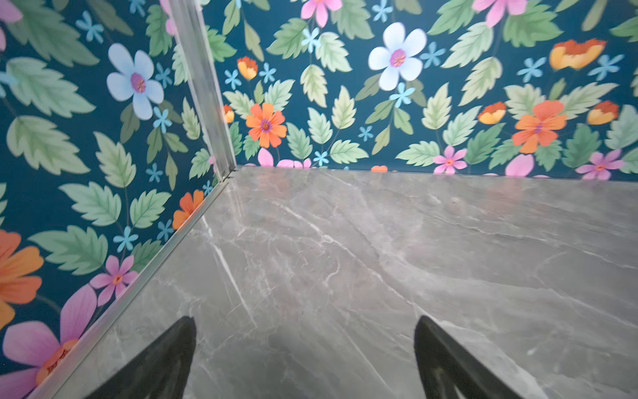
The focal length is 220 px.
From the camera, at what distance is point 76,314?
25.2 cm

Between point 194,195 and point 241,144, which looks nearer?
point 194,195

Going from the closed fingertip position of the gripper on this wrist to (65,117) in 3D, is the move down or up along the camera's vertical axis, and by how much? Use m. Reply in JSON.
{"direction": "up", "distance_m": 0.133}

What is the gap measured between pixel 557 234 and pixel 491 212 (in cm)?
7.2

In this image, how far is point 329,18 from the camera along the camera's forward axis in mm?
357

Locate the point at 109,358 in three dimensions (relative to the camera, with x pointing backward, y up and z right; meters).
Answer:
(-0.203, -0.136, -0.182)

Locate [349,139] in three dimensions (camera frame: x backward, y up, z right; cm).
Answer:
(-45.9, 11.7, 8.2)

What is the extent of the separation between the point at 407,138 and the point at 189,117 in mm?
413

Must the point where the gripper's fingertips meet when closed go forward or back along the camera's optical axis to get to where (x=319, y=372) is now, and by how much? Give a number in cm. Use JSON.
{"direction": "forward", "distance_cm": 9.2}

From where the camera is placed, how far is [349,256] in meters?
0.281

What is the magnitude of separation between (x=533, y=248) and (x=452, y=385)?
0.305 meters

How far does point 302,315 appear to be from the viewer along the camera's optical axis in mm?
225

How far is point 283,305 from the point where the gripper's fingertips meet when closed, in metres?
0.153

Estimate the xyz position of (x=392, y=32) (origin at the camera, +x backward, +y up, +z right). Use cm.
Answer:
(-35.3, 25.0, 13.3)

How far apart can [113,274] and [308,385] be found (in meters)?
0.283

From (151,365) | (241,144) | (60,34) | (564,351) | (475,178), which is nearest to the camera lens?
(151,365)

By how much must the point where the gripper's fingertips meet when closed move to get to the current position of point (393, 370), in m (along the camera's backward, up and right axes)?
(-0.090, -0.081, 0.072)

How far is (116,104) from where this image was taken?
0.930ft

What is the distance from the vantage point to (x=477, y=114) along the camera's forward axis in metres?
0.395

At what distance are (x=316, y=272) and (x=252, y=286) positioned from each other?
0.247 ft

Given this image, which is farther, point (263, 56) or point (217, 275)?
point (263, 56)

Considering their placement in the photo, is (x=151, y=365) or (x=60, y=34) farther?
(x=60, y=34)

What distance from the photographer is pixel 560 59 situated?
0.338 meters

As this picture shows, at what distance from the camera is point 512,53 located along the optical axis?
1.124ft

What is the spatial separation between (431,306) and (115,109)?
16.87 inches

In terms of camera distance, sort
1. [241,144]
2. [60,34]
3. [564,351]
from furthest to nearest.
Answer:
[241,144] → [60,34] → [564,351]

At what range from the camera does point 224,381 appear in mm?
185
